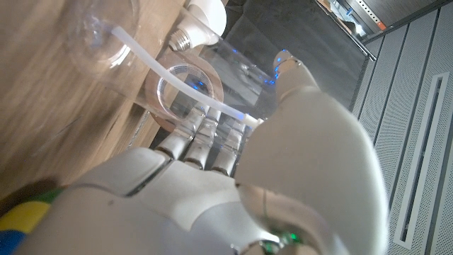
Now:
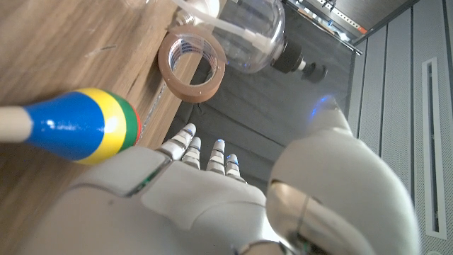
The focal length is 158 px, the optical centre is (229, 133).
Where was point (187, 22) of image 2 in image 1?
[181, 47]
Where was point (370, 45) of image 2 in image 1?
[386, 44]
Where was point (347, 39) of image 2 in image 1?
[363, 33]
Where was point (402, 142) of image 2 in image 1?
[393, 153]
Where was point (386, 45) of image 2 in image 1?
[401, 48]
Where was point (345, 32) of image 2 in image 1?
[362, 25]
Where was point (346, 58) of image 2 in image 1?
[358, 63]
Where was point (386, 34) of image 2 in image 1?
[405, 34]
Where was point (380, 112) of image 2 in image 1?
[379, 120]
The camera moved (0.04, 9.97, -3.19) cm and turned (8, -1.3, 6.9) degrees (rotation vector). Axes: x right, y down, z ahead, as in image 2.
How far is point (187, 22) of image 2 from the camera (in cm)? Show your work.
In image 1: (181, 47)
Lens distortion: small, but non-square pixels can throw off triangulation
Estimated depth: about 26.4 cm
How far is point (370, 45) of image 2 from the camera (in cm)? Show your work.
In image 1: (386, 44)
Lens distortion: small, but non-square pixels can throw off triangulation
Estimated depth: about 187.3 cm
